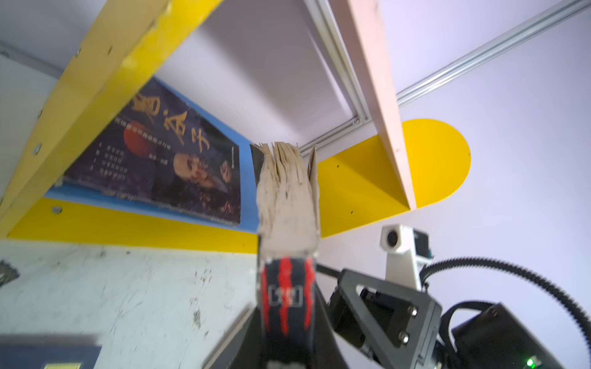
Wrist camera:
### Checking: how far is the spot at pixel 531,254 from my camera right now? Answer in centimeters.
Around 45.9 centimeters.

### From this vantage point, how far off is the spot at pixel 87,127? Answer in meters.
0.127 meters or so.

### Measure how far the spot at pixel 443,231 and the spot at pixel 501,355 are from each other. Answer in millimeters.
Roughly 414 millimeters.

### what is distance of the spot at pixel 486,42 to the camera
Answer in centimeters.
It's 53.9 centimeters away.

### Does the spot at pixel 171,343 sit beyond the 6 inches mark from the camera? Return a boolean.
True

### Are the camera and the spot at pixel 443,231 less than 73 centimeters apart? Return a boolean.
True

